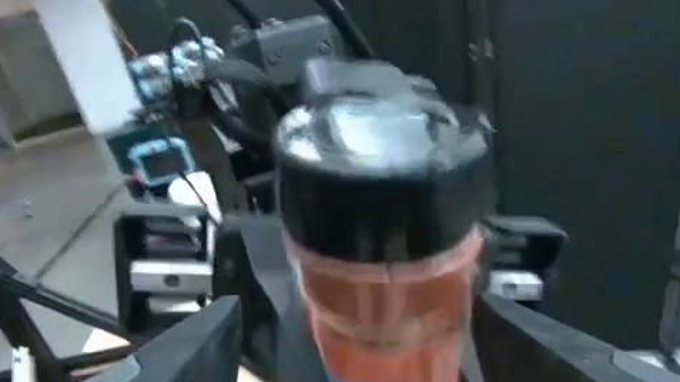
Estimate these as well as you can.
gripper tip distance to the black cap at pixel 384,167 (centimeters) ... 4.1
